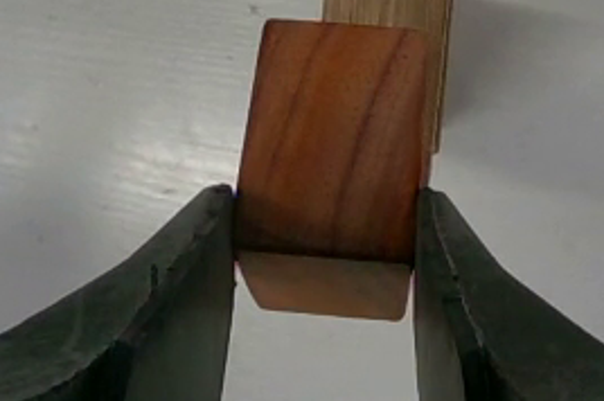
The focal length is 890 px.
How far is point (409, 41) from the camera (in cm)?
15.5
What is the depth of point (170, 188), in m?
0.380
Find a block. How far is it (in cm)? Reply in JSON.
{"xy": [334, 158], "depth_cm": 14.6}
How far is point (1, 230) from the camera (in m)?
0.392
